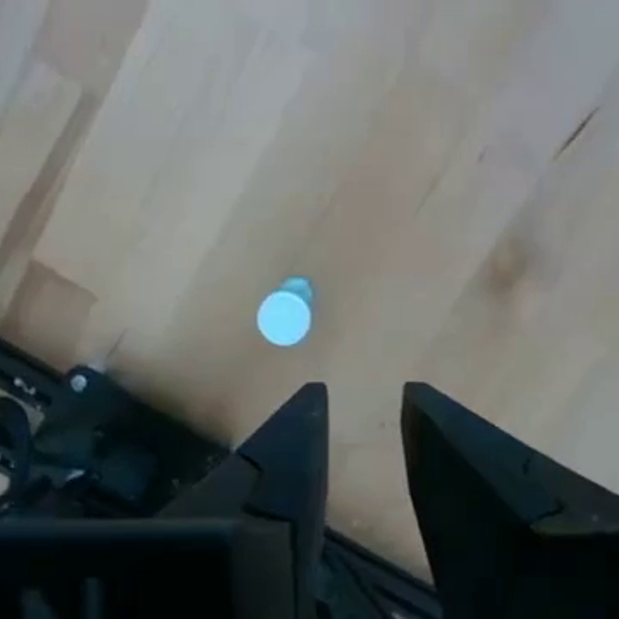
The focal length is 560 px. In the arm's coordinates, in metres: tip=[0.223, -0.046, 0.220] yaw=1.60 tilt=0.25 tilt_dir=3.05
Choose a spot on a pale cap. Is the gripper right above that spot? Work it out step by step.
Pale cap: at (288, 318)
Going straight down, the gripper lands at: (313, 309)
Gap right in the image ≈ -0.015 m
Gap up in the image ≈ 0.000 m
Image right, in the arm's axes = (cos(yaw), sin(yaw)) = (cos(1.60), sin(1.60)) = (-0.029, 1.000)
Image up, in the arm's axes = (-sin(yaw), cos(yaw)) = (-1.000, -0.029)
Move = gap right · image right + gap up · image up = -0.015 · (-0.029, 1.000) + 0.000 · (-1.000, -0.029) = (0.000, -0.015) m
Target = tip + move = (0.223, -0.046) + (0.000, -0.015) = (0.223, -0.061) m
Length of the move = √(0.000² + (-0.015)²) = 0.015 m
Lined up (within 0.02 m)? 0.015 < 0.02, so yes
